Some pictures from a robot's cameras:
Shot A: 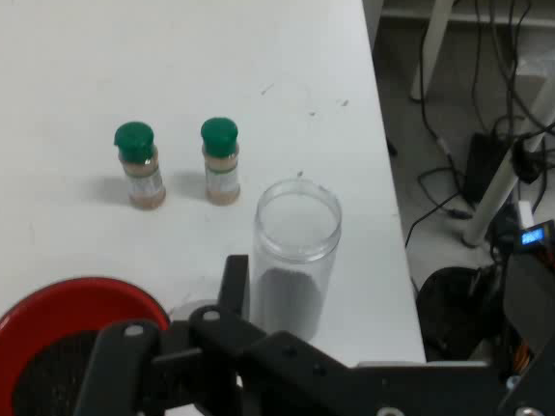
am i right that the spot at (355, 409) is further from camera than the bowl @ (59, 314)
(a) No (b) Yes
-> a
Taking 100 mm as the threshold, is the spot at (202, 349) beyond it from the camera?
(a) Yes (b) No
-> a
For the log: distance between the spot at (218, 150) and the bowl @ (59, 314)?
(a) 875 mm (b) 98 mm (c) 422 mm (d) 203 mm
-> d
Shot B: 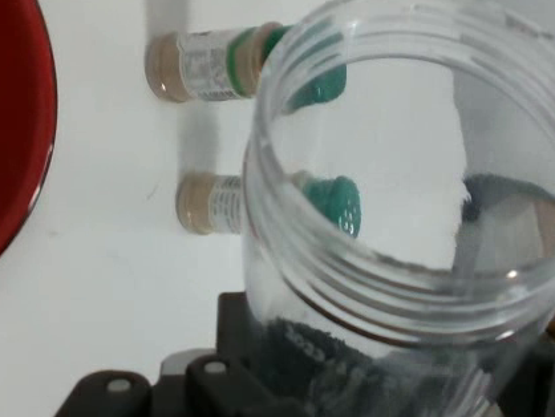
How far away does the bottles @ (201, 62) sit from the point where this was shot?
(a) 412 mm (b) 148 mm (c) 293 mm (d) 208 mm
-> a
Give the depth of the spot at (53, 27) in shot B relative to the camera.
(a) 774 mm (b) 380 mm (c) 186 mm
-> b
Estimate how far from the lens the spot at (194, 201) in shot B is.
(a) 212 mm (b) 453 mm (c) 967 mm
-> b
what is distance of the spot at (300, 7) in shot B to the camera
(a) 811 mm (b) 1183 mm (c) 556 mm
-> c
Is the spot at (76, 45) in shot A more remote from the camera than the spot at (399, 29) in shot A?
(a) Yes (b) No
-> b
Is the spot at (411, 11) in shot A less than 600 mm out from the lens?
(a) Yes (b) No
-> b
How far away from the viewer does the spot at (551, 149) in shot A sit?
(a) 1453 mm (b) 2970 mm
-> a
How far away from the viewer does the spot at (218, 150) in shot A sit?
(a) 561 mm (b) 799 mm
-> a
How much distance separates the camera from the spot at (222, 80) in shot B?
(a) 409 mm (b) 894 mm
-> a
